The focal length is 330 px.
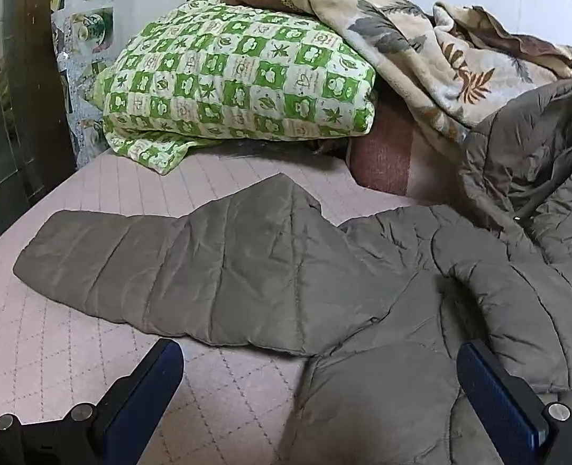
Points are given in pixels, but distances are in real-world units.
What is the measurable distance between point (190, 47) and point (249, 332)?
0.45m

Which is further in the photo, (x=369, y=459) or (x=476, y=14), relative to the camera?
(x=476, y=14)

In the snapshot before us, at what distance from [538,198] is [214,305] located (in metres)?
0.45

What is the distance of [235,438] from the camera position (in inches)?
7.35

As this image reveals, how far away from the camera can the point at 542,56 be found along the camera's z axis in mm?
403

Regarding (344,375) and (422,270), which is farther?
(422,270)

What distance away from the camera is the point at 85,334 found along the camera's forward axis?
25.2 cm

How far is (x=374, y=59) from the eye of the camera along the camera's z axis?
39.5 cm

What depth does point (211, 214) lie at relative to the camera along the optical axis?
34.3cm

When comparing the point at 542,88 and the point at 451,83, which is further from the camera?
the point at 451,83

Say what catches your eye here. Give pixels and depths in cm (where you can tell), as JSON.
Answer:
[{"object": "grey quilted jacket", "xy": [376, 296], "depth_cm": 24.8}, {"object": "hood", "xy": [534, 152]}, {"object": "leaf-print blanket", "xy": [455, 52], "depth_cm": 41.9}, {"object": "green checked pillow", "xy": [238, 79], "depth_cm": 42.0}, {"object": "pink quilted bed", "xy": [217, 395], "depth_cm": 21.4}]

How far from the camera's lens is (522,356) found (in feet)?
0.56

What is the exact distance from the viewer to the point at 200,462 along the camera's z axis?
0.557 ft

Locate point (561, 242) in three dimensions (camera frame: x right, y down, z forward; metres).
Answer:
(0.362, 0.008, 0.316)

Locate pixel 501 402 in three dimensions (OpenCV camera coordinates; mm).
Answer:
(58, 47, 65)

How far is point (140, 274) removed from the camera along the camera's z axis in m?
0.29

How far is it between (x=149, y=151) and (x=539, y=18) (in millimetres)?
914

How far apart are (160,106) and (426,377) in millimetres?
510
